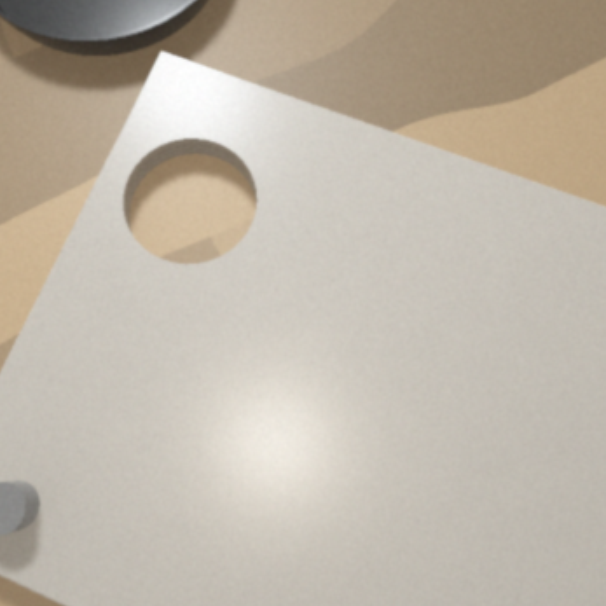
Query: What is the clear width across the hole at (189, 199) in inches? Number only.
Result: 1.7
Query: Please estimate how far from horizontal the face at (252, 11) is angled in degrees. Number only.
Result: 0
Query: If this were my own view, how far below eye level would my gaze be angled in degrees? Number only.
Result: 77
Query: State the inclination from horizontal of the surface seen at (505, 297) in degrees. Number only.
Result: 0
